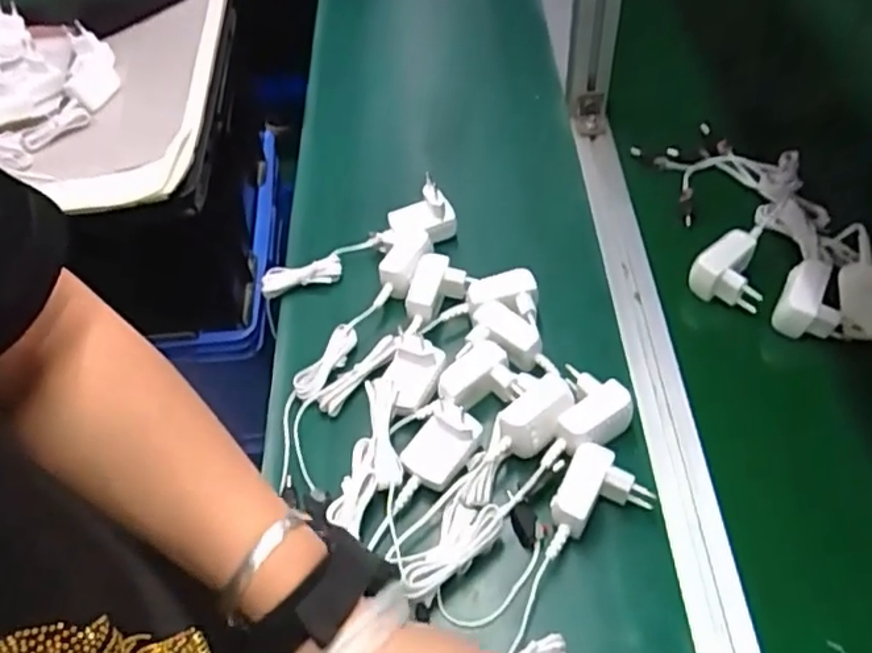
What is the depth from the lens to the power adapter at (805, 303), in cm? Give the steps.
Edges: (812, 258), (812, 335)
True size parallel to the image plane ≈ 6.4 cm
Apparent size = 335 - 258 = 77 px
Focal length ≈ 730 px
Depth = focal length · true size / apparent size = 730 · 6.4 / 77 = 60.7 cm
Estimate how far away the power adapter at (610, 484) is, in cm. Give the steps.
Edges: (585, 443), (649, 509)
True size parallel to the image plane ≈ 6.3 cm
Apparent size = √((649 - 585)² + (509 - 443)²) = 92 px
Depth = focal length · true size / apparent size = 730 · 6.3 / 92 = 50.0 cm
